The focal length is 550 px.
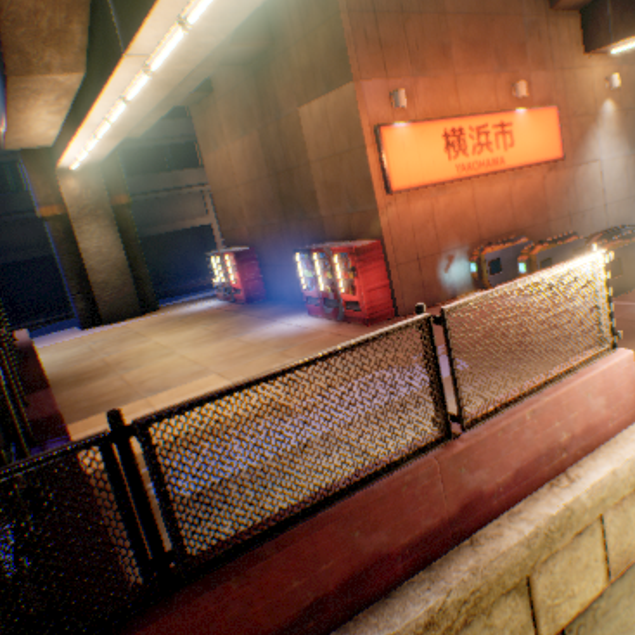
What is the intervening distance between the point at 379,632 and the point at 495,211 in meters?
13.3

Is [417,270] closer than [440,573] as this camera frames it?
No

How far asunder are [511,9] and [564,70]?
8.93ft

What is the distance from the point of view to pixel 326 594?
4.30 meters

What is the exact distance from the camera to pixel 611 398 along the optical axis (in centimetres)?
581

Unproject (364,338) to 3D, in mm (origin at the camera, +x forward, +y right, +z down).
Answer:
(4294, 387, 158)

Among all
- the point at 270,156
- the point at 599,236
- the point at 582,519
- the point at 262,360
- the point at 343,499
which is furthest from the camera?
the point at 270,156

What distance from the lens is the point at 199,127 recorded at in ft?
75.2

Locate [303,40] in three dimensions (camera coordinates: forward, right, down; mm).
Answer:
(14360, -264, -7135)

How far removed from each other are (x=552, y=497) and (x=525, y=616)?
115 centimetres

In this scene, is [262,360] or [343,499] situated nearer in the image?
[343,499]

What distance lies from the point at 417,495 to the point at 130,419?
303 inches

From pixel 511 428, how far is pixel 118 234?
21.5 meters

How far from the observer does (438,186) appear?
47.0 ft

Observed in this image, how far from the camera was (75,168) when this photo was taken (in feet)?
72.8

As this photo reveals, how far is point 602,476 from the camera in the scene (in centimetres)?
525

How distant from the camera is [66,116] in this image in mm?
16736

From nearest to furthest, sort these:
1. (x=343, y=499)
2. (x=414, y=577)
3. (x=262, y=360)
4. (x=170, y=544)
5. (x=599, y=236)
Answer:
(x=343, y=499) → (x=414, y=577) → (x=170, y=544) → (x=262, y=360) → (x=599, y=236)

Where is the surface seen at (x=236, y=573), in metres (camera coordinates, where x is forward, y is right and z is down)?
(3.97, -0.52, 1.75)

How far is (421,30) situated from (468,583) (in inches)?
524

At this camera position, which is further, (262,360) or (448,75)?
(448,75)

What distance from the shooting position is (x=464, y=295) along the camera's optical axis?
14.9 metres

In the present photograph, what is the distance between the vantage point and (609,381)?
18.9 feet
